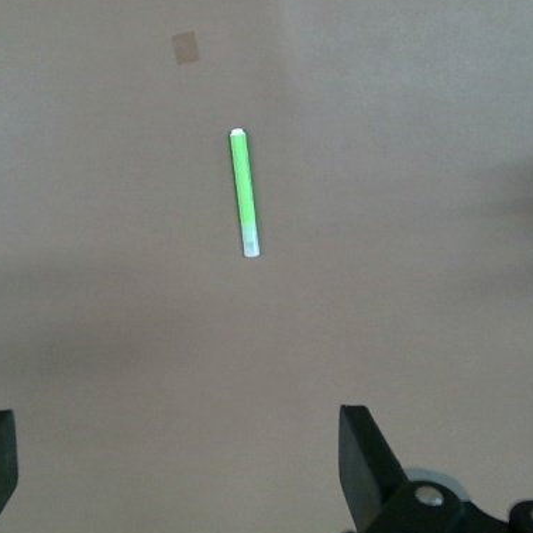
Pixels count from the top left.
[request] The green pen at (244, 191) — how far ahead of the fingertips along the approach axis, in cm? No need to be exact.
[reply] About 41 centimeters
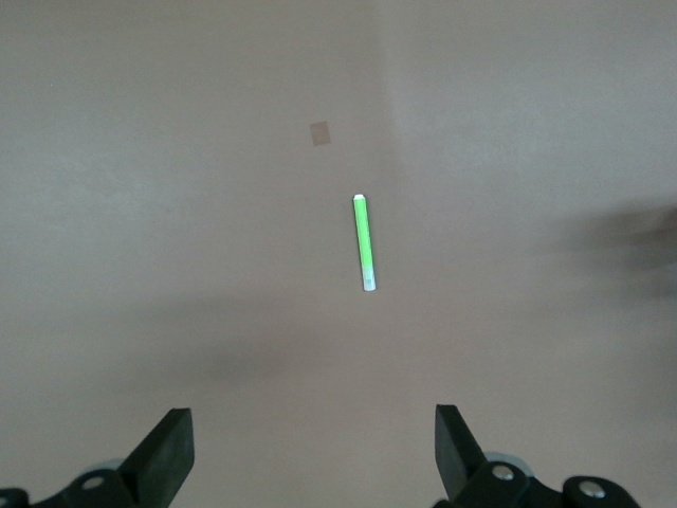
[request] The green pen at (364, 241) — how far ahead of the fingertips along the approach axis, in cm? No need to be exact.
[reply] About 41 centimeters
